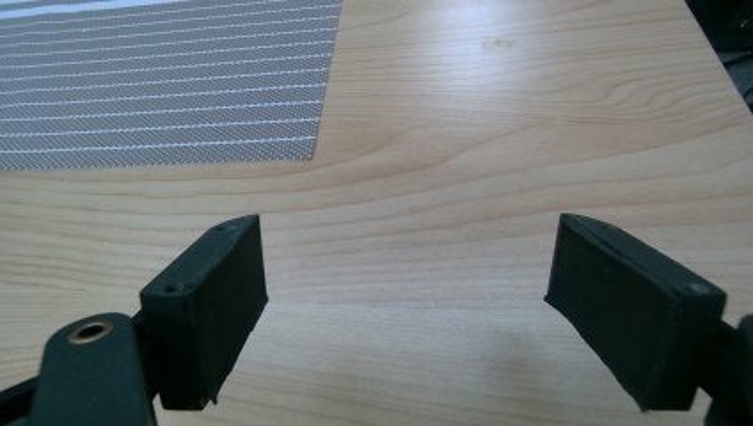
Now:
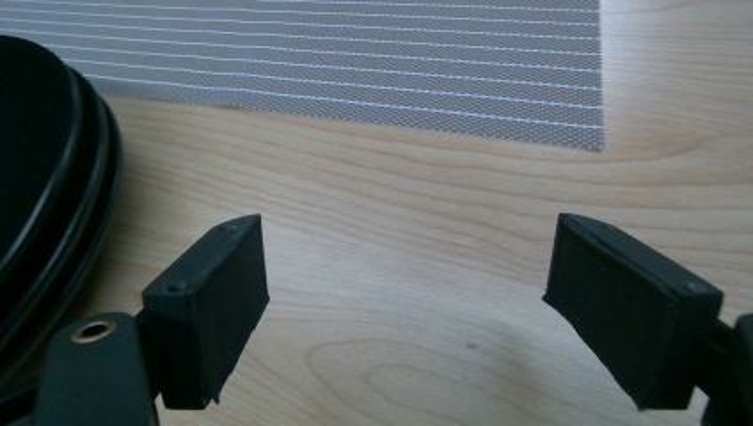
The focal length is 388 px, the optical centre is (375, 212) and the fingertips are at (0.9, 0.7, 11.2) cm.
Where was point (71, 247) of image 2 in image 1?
out of view
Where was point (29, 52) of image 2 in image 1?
out of view
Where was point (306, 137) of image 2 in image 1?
[53, 191]
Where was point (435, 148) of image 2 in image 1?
[170, 181]
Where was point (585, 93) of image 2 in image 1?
[308, 106]
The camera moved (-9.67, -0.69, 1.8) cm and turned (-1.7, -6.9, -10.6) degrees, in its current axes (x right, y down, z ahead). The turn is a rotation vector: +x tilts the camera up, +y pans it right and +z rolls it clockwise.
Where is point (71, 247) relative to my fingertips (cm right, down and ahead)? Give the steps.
Match in image 1: out of view, so can't triangulate
Estimated depth ≈ 12.6 cm
Right of the camera = (x - centre x) * depth / focal length = (71 - 375) * 12.6 / 388 = -9.9 cm
Down from the camera = (y - centre y) * depth / focal length = (247 - 212) * 12.6 / 388 = 1.1 cm
Offset = (right, down, depth) - fingertips = (-9.9, 1.1, 12.6) - (0.9, 0.7, 11.2) = (-10.8, 0.4, 1.4) cm
Between the fingers? no
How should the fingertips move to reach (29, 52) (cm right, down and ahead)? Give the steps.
Match in image 1: out of view, so can't triangulate
Estimated depth ≈ 16.9 cm
Right of the camera ≈ -15.2 cm
Down from the camera ≈ -7.1 cm
Offset = (right, down, depth) - fingertips = (-15.2, -7.1, 16.9) - (0.9, 0.7, 11.2) = (-16.1, -7.8, 5.7) cm
Between the fingers? no
